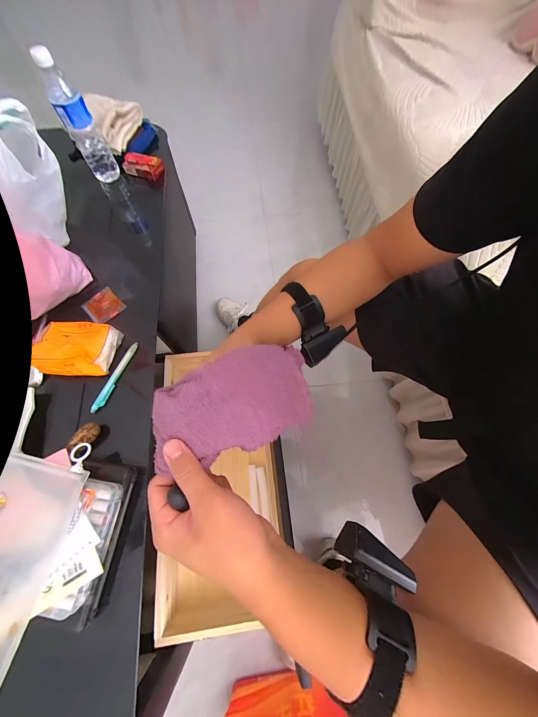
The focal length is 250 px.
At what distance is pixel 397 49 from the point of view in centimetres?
72.5

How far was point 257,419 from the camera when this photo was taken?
216 millimetres

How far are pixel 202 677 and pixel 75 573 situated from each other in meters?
0.602

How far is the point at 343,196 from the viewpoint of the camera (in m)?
1.024

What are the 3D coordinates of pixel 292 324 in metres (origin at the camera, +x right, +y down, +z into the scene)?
(0.031, -0.045, 0.333)

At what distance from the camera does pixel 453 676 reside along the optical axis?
172 millimetres

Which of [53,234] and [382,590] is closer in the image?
[382,590]

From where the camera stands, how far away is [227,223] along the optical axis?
1028 mm

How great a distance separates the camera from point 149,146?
2.271 ft

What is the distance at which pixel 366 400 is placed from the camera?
83.8 cm

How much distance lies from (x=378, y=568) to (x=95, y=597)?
15.10 inches

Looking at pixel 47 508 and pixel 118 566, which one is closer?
pixel 47 508

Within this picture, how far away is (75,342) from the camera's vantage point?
1.433 ft

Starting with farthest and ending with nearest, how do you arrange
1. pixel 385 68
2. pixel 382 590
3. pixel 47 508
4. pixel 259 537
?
pixel 385 68
pixel 47 508
pixel 382 590
pixel 259 537

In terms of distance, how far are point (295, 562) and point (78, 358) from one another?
0.463 m

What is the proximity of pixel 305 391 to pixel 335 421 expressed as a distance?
64.7 centimetres

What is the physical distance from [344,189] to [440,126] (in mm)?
398

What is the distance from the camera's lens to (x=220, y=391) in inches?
8.36

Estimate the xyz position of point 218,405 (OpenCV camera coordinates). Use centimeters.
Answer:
(-4.3, 3.9, 21.1)

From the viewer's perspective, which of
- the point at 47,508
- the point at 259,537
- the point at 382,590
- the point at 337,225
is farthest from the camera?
the point at 337,225

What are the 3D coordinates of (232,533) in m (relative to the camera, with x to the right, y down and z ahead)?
(-0.026, 0.127, 0.183)

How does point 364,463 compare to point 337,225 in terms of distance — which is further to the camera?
point 337,225

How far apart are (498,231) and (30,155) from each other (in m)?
0.717
